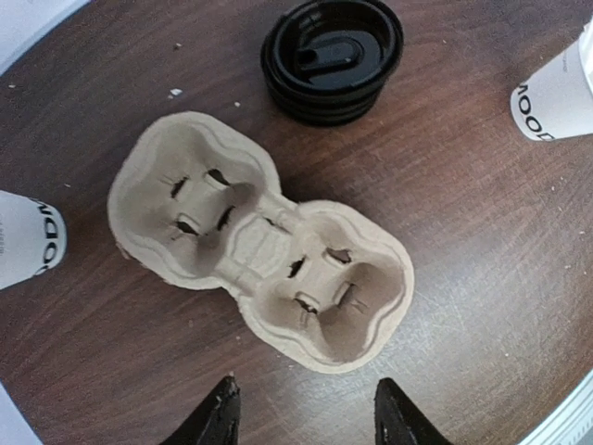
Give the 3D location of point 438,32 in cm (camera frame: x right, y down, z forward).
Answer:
(13.2, -19.6, 24.7)

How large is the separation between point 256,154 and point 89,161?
6.27 inches

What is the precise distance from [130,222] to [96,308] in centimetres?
10.1

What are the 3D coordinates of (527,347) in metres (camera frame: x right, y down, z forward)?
(0.240, 0.124, 0.262)

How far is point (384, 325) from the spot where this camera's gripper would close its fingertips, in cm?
12.1

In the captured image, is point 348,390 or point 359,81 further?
point 348,390

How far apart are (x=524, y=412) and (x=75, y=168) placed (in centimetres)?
54.0

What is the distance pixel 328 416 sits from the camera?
9.61 inches

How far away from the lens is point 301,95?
0.580 feet

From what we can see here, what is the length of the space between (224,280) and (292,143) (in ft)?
0.383

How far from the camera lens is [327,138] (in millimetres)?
239

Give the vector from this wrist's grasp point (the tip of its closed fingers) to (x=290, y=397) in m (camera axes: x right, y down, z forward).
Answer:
(-0.013, 0.088, 0.148)

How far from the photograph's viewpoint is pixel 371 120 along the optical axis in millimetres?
242

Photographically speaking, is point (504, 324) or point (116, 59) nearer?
point (116, 59)

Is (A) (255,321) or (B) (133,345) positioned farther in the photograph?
(B) (133,345)

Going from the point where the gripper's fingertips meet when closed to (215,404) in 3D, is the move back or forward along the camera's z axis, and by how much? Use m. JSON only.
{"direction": "back", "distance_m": 0.020}

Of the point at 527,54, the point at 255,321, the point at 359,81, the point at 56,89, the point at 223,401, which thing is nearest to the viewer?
the point at 223,401

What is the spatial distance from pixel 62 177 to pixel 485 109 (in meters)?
0.399

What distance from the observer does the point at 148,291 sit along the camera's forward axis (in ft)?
0.752

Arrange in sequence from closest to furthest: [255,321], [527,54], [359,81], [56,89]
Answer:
[359,81], [255,321], [56,89], [527,54]

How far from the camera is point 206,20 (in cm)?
22.8

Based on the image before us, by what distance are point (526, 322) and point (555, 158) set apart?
0.591 feet

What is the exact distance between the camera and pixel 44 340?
21.9 centimetres

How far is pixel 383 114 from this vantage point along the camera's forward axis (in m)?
0.243

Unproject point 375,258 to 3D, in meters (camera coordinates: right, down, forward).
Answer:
(0.050, 0.019, 0.216)

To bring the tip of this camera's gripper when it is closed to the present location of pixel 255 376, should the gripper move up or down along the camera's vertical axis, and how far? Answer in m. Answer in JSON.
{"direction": "down", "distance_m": 0.067}

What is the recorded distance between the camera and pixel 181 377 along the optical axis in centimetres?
23.2
